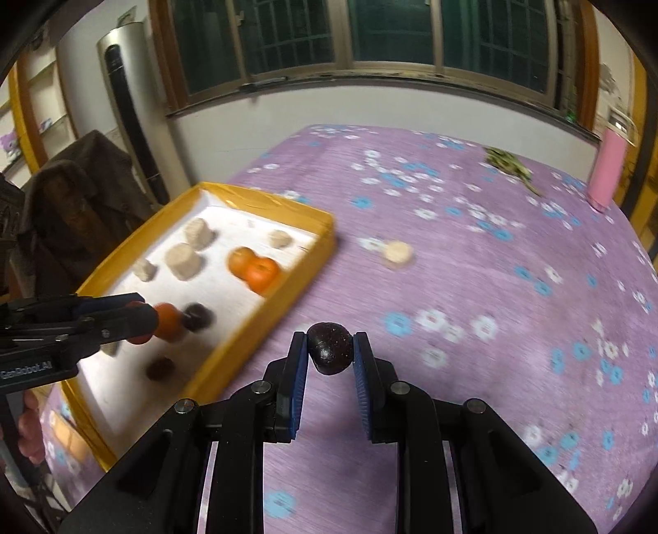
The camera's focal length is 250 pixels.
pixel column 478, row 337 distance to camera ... 0.180 m.
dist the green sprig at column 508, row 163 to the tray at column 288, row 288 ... 0.477 m.
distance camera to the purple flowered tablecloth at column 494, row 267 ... 0.226 m.
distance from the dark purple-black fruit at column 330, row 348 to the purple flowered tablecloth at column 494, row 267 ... 0.213 m.
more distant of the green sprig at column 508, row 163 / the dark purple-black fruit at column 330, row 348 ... The green sprig.
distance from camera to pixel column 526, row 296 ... 0.195 m.
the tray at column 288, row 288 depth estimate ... 0.205 m.
